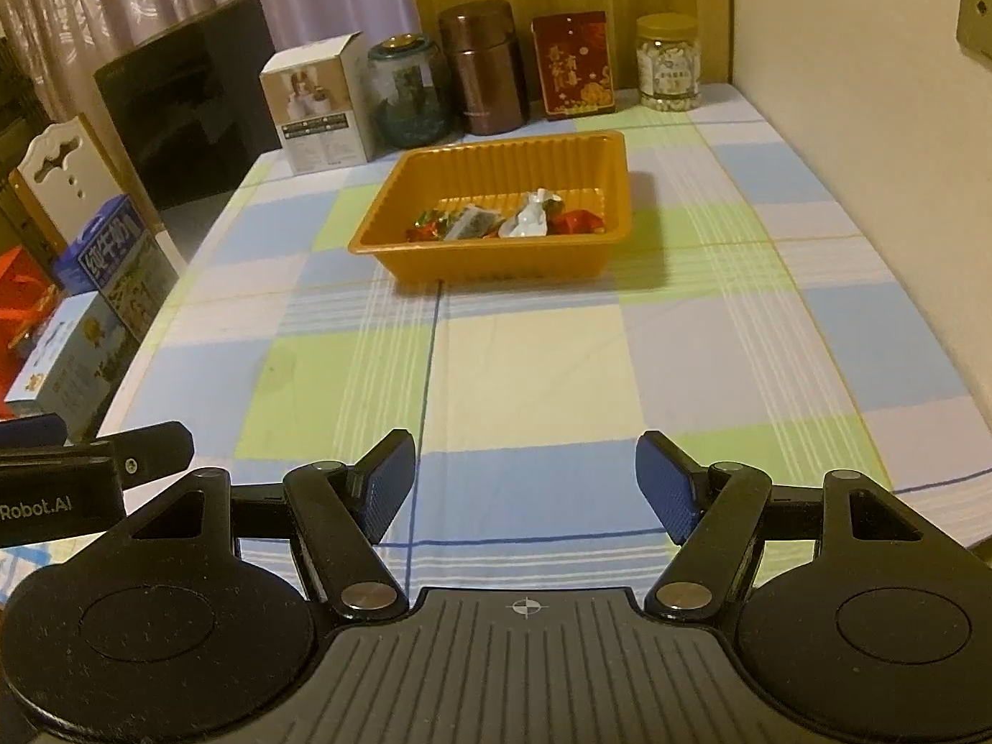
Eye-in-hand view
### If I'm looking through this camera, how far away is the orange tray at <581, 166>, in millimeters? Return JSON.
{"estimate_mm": 623}

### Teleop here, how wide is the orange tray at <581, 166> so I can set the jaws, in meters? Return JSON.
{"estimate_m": 0.274}

